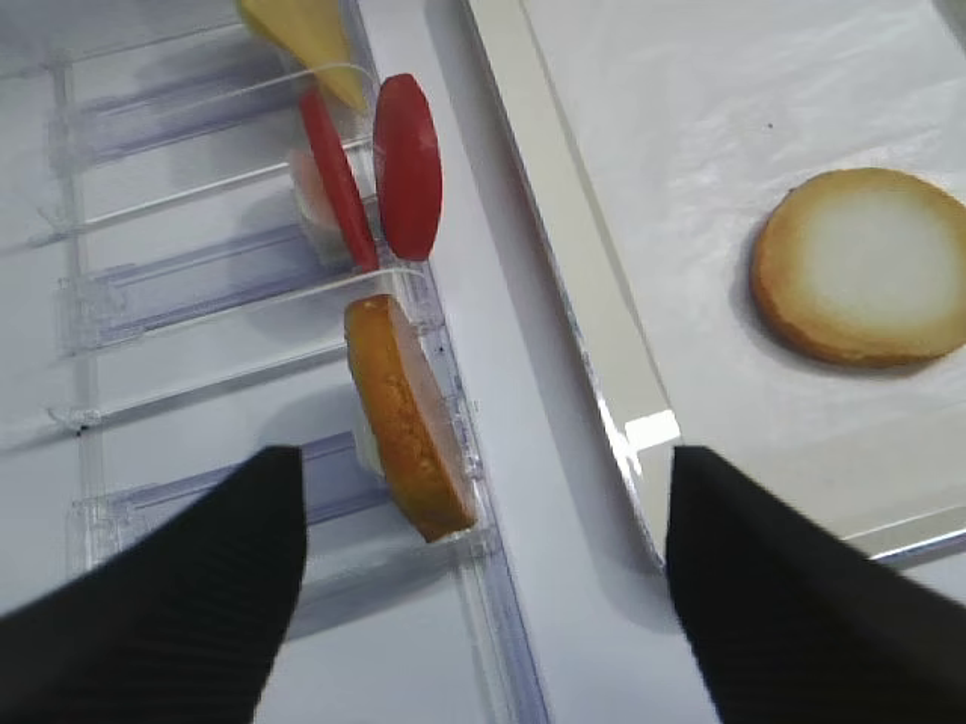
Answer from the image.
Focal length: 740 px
- How distant is the tray at [756, 97] from the gripper fingertips?
- About 32.5 centimeters from the tray at [756, 97].
